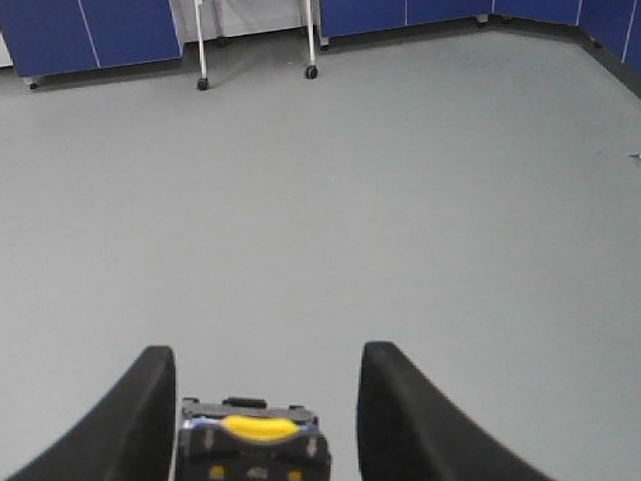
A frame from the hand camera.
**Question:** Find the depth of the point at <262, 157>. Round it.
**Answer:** roughly 2.2m

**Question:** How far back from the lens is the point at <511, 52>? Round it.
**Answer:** roughly 2.8m

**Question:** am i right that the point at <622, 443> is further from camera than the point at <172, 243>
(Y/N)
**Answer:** N

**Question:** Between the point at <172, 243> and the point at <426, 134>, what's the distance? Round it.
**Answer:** roughly 1.0m

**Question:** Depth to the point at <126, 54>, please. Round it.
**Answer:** roughly 2.9m

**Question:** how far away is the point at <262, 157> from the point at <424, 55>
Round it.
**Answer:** roughly 1.0m

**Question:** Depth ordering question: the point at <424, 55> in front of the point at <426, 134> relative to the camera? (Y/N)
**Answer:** N

